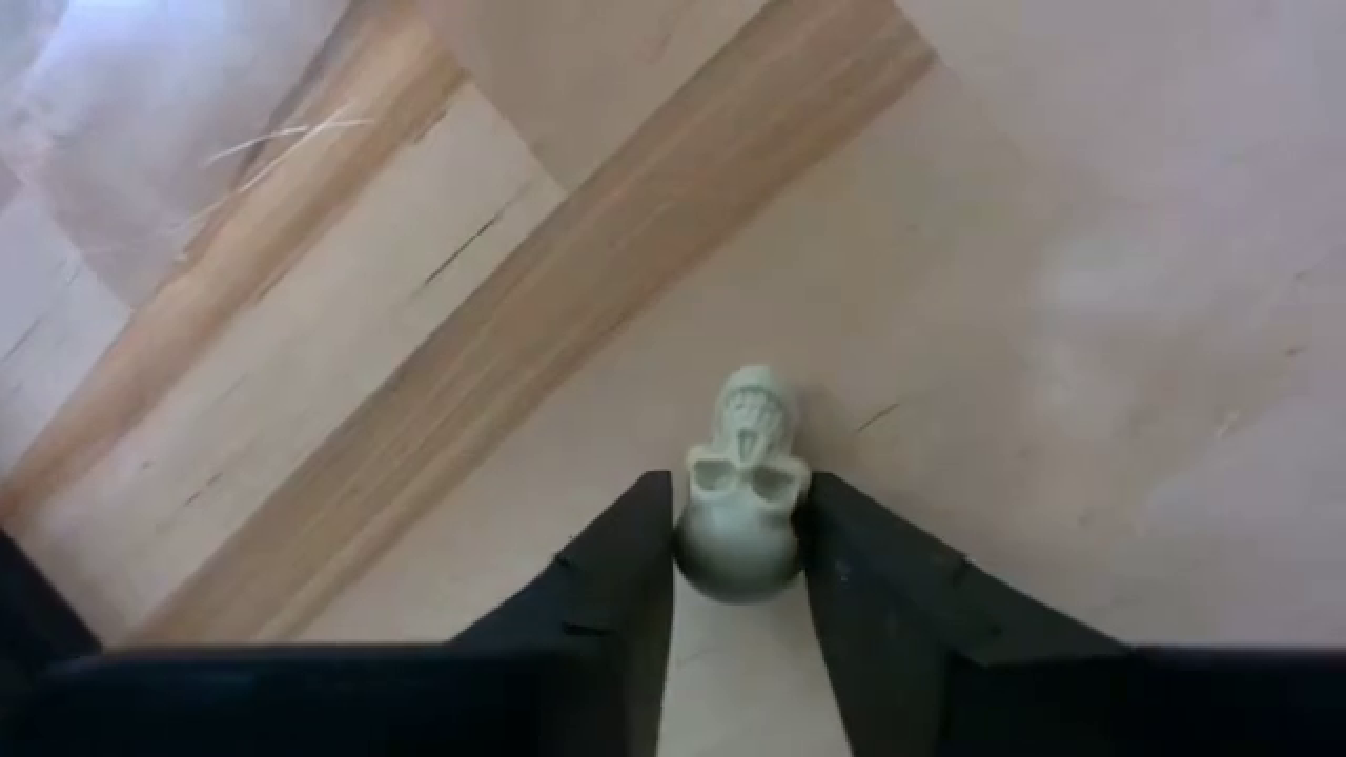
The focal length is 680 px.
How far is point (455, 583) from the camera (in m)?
0.13
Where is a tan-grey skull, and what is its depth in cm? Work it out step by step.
Location: (741, 505)
Opposite edges: (731, 603), (760, 365)
Size in pixels = √((760 − 731)² + (603 − 365)²) = 240 px
Physical size ≈ 3.4 cm
Distance from the camera = focal length × physical size ÷ size in pixels = 680 × 3.4 ÷ 240 = 9.6 cm
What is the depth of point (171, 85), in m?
0.12
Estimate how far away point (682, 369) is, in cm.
10.7
